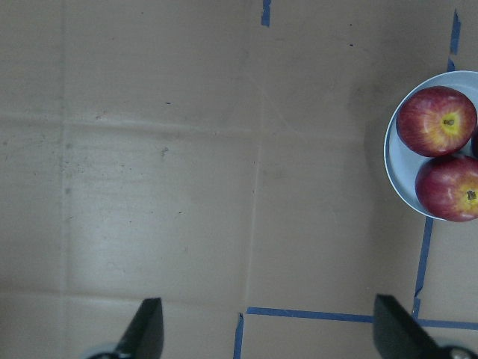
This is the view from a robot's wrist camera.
Seen in this image, does the gripper lie right or left of the plate @ (x=404, y=162)?
Answer: left
Does the gripper lie to the right of the streaky red-orange apple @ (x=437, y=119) in the frame? Yes or no?
Answer: no
Should the gripper go up or down in the frame to retreat from the plate @ (x=404, y=162)?
Answer: down
